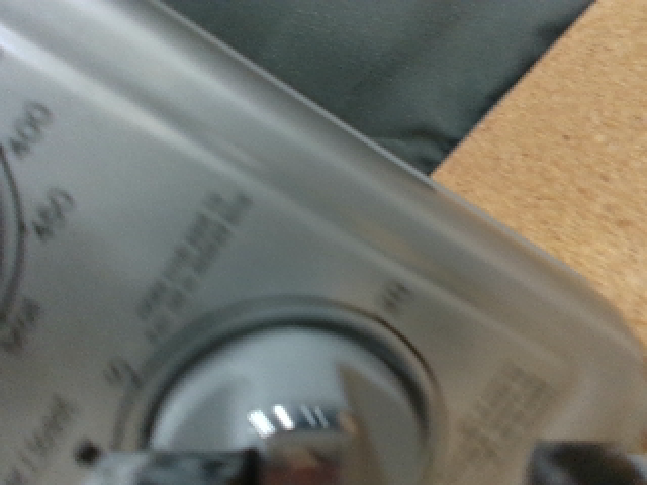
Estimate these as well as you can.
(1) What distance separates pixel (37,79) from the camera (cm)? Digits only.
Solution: 6.5
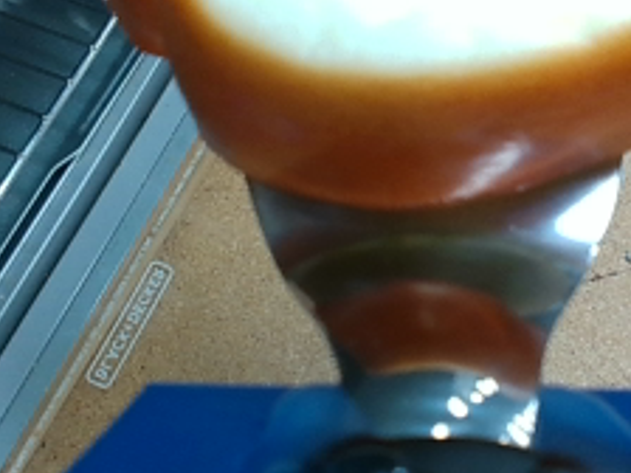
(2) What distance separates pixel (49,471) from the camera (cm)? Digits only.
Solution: 38.4
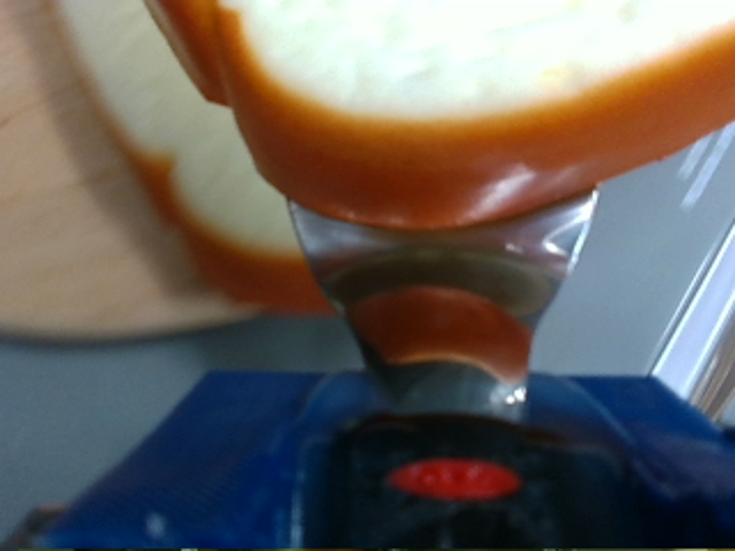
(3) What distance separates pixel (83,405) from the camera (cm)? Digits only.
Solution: 13.5
